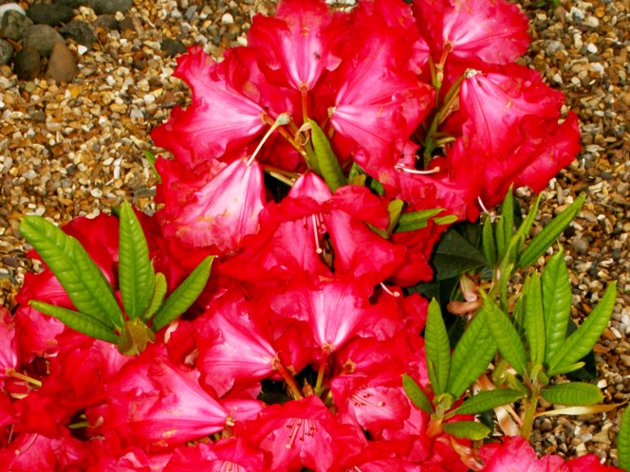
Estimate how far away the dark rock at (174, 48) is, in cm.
312.1
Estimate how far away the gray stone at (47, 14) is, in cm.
311.9
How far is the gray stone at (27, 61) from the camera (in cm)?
298.0
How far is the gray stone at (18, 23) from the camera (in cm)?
303.3
